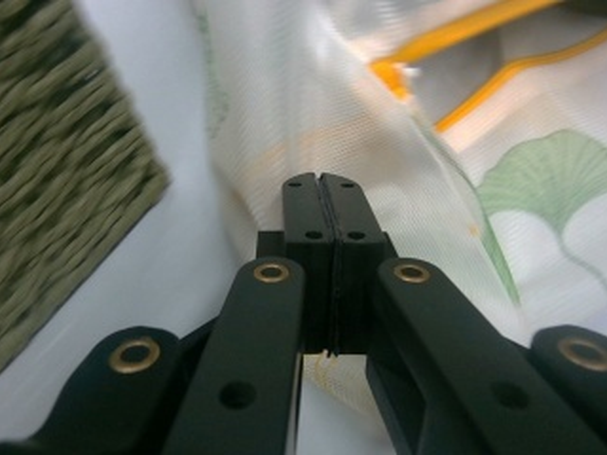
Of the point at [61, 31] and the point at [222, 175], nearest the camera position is the point at [61, 31].
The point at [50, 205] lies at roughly 0.107 m from the camera.
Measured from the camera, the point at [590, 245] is 0.152 m away.
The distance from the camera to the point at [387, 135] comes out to 0.132 m.
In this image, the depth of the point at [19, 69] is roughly 0.083 m.
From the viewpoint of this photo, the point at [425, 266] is 0.078 m away.
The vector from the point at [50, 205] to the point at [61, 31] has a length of 0.044 m.
